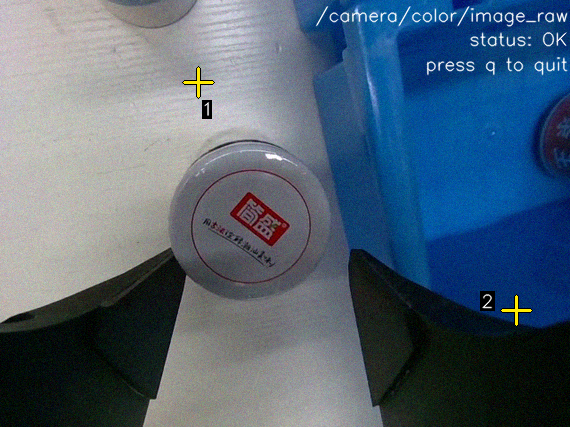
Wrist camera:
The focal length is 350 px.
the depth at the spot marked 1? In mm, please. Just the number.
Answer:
201
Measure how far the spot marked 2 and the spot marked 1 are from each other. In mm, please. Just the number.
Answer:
222
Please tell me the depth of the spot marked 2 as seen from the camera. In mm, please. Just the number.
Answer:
194
